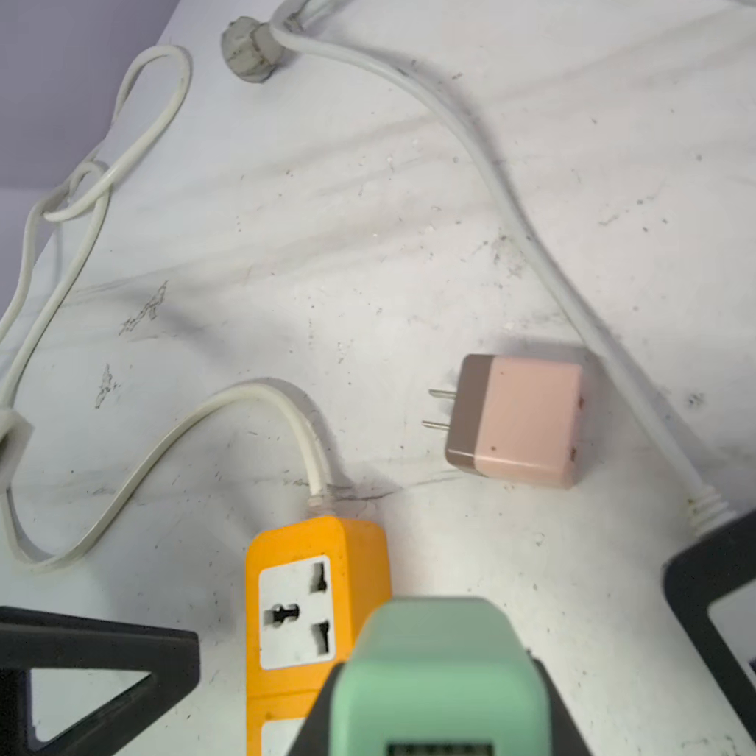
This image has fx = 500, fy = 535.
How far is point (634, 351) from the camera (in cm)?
19.1
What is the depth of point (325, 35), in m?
0.33
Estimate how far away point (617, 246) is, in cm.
20.5
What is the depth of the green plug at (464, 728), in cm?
5.7
